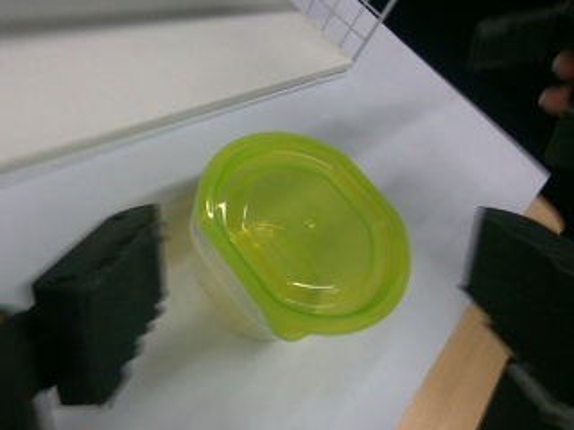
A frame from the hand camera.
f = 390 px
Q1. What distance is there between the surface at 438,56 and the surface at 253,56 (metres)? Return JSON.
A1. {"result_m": 0.365}

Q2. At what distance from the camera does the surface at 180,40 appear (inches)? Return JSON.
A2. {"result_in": 11.4}

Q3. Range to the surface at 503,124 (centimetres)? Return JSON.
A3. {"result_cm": 53.7}

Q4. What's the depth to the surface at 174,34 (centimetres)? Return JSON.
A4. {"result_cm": 29.1}

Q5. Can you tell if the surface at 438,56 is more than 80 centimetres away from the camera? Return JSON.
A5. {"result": false}

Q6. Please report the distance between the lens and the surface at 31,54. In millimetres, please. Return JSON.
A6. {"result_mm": 222}

